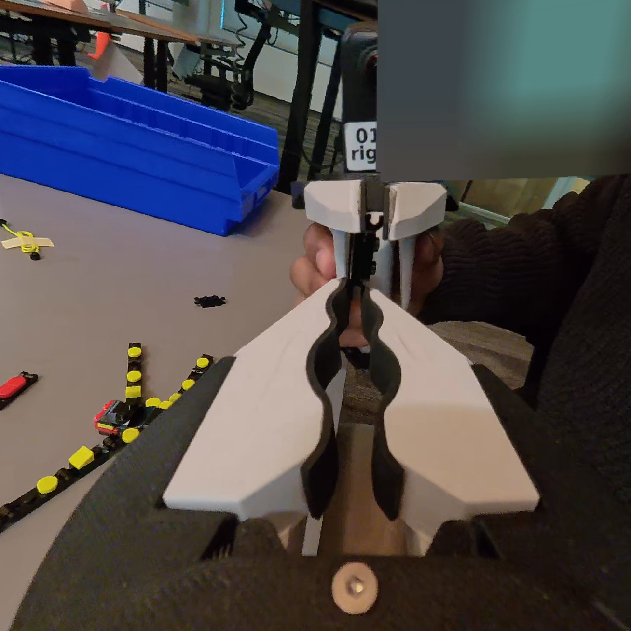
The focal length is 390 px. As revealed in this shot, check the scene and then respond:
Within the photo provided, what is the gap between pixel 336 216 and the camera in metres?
0.137

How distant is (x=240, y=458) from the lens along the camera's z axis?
0.073 m

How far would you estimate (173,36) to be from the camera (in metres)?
3.288

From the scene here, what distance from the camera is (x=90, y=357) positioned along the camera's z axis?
29.1 cm

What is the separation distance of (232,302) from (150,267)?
9.0 cm

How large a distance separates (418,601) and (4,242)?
1.471 ft

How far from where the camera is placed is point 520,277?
317 mm

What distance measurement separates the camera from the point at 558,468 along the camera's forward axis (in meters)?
0.064

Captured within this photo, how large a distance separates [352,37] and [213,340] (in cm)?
23.3

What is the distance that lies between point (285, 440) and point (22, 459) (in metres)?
0.213

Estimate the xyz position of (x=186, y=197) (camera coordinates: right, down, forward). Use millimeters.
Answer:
(-143, -135, 471)

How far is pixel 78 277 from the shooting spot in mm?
363

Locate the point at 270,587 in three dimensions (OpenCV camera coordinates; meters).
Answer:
(-0.005, 0.035, 0.050)

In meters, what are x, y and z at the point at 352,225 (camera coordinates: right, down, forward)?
(0.013, -0.030, 0.127)

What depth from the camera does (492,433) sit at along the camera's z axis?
0.237 ft

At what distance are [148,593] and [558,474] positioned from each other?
0.066 metres

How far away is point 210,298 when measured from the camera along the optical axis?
370 mm
